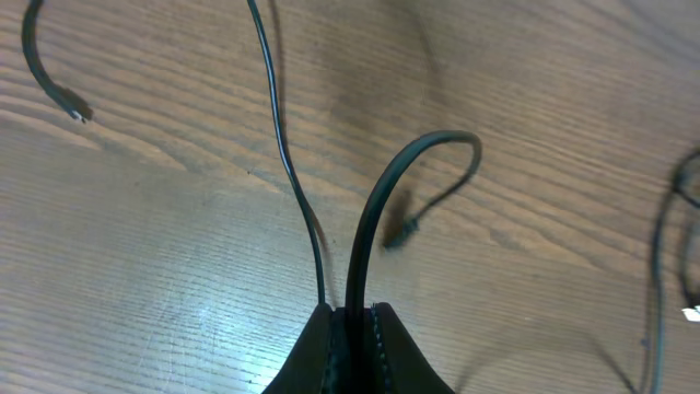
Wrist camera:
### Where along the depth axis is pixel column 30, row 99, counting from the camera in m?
0.248

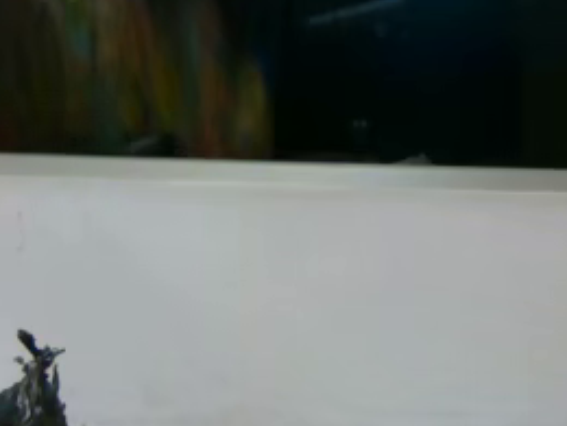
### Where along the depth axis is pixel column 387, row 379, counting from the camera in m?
0.631

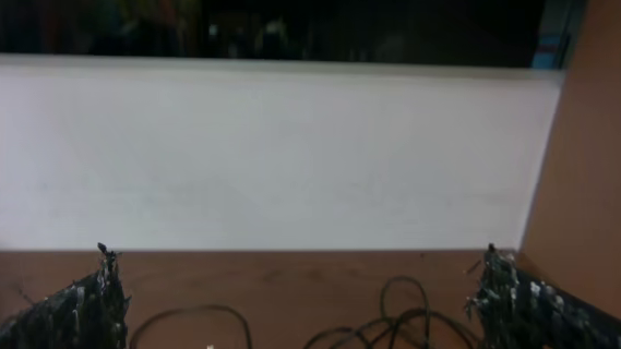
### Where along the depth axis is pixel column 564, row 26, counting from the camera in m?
0.652

